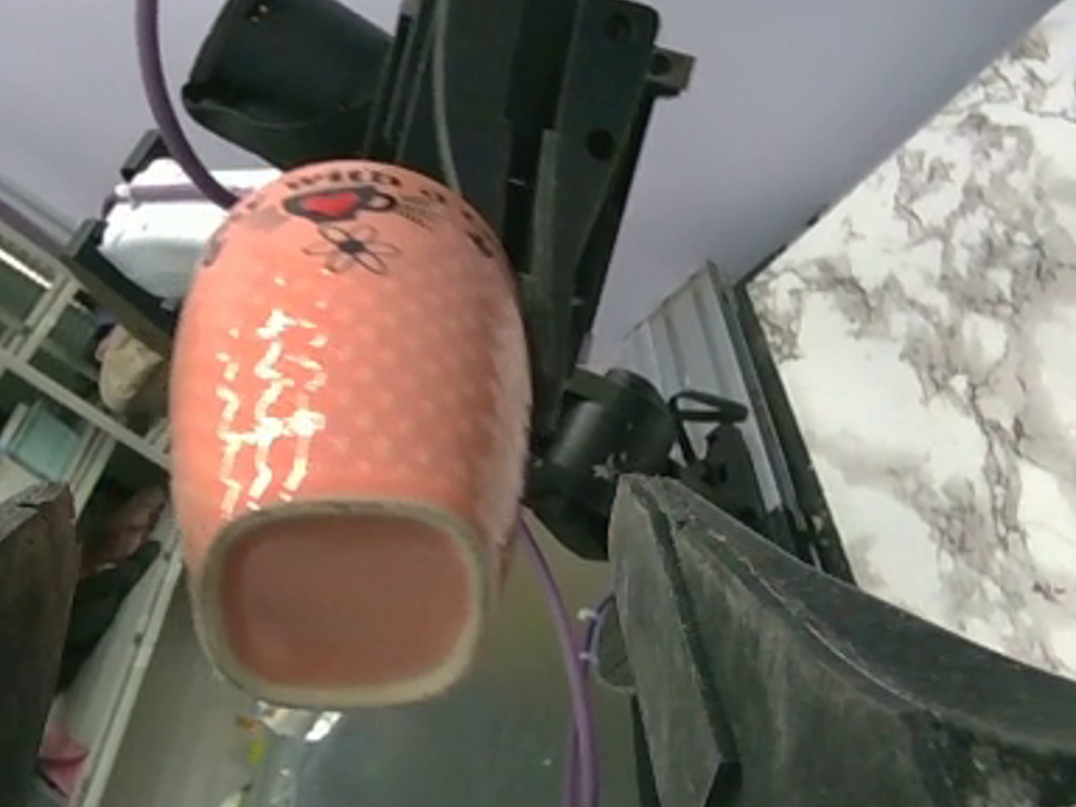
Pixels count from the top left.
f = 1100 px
**Question:** Compared to 1 in, is the mug wider?
**Answer:** yes

**Question:** How far does the camera sit from the mug? Reply in plain English.
**Answer:** Approximately 6.5 in.

